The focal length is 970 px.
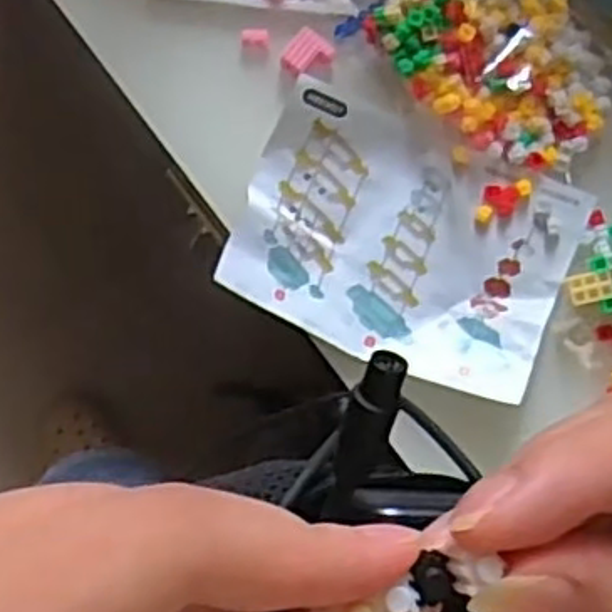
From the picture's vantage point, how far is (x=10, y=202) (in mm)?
1279

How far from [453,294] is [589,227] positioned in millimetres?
78

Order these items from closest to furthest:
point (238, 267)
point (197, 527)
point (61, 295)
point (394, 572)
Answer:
1. point (197, 527)
2. point (394, 572)
3. point (238, 267)
4. point (61, 295)

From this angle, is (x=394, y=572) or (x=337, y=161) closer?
(x=394, y=572)

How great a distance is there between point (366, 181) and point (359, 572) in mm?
373

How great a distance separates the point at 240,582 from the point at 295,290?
0.358 metres

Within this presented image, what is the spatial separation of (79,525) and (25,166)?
1206mm

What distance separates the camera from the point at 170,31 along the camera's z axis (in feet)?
1.668

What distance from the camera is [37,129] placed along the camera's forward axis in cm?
125.9

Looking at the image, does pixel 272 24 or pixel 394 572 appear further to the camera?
pixel 272 24

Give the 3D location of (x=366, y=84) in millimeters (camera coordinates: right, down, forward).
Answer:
(31, -115, 509)

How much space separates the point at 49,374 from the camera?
1273 millimetres

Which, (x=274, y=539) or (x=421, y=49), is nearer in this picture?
(x=274, y=539)

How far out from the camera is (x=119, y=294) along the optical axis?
1.257 m

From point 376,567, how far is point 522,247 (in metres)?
0.377

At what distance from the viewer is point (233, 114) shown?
515 mm

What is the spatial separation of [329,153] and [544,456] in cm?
36.0

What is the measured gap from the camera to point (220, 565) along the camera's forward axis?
0.138m

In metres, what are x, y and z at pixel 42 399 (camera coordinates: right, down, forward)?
(-0.350, 0.125, 1.275)

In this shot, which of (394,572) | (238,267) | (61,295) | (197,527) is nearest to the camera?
(197,527)

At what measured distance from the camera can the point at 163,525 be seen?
0.136 m

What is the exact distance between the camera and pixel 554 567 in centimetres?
16.0

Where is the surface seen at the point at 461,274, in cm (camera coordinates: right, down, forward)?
(8.0, -1.7, 51.1)
